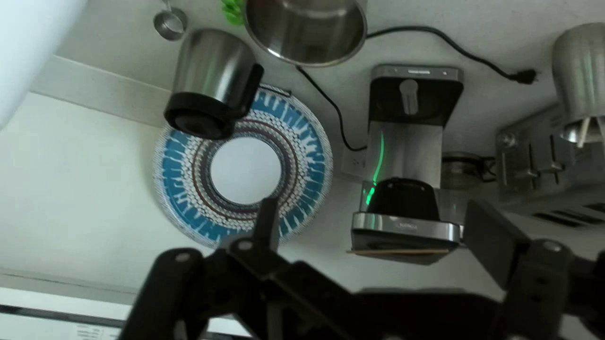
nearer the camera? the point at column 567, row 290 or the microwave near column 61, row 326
The point at column 567, row 290.
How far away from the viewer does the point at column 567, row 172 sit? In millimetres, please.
621 mm.
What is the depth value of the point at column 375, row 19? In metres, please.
0.577 m.
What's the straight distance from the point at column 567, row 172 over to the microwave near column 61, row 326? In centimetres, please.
83.3 cm.
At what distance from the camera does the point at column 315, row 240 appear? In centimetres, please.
97.5 cm.
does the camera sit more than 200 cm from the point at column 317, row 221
Nope.
